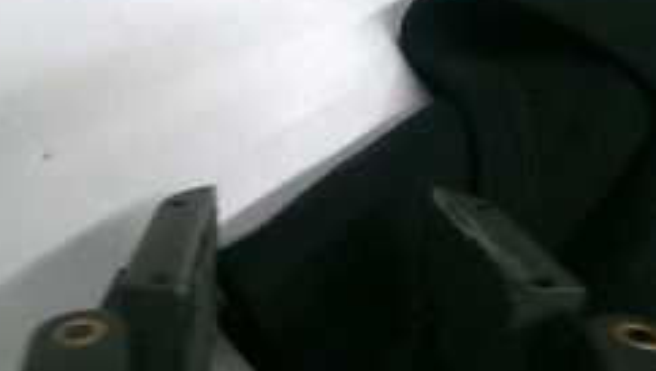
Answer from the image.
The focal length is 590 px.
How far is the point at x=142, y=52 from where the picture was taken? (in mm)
130 millimetres
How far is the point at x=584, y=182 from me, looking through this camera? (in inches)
5.3 inches
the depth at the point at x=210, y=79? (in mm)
134 millimetres
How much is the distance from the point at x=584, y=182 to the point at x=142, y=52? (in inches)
4.0 inches
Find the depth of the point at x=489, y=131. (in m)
0.137 metres
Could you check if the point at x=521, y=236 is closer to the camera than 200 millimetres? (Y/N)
Y
